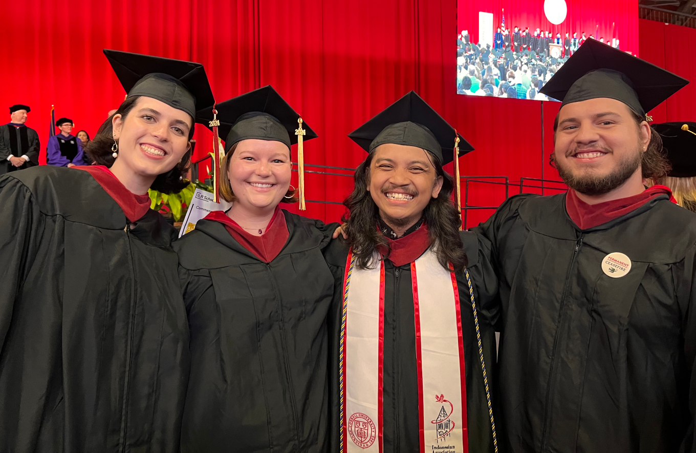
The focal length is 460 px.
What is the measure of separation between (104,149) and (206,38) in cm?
680

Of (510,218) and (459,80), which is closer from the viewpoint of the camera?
(510,218)

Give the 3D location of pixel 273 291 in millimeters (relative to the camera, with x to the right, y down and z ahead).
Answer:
(-332, 287, 2033)

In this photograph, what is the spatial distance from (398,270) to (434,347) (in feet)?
1.26

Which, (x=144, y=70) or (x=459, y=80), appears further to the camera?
(x=459, y=80)

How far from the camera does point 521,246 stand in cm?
211

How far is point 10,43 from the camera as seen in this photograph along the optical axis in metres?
6.98

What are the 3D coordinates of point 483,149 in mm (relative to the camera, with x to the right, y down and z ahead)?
(3154, -1776, 10641)

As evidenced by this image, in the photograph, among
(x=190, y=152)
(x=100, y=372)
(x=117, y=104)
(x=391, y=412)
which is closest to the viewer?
(x=100, y=372)

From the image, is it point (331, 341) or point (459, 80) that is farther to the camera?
point (459, 80)

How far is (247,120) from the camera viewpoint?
234cm

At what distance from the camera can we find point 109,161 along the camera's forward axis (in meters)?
2.11

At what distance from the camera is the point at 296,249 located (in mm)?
2207

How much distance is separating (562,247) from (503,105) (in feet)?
31.7

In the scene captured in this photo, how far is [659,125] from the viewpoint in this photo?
265cm

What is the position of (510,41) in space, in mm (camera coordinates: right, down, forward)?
(3130, -3543, 8805)

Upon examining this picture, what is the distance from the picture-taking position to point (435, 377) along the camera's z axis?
2.06 m

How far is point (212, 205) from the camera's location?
8.84ft

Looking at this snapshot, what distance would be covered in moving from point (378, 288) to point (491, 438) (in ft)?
2.78

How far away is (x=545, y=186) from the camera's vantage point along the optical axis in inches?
446

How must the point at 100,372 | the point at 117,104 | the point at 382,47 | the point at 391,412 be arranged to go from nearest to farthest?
the point at 100,372 → the point at 391,412 → the point at 117,104 → the point at 382,47

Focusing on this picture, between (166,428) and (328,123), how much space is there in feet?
25.4

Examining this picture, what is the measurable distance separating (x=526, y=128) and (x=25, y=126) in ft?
33.1
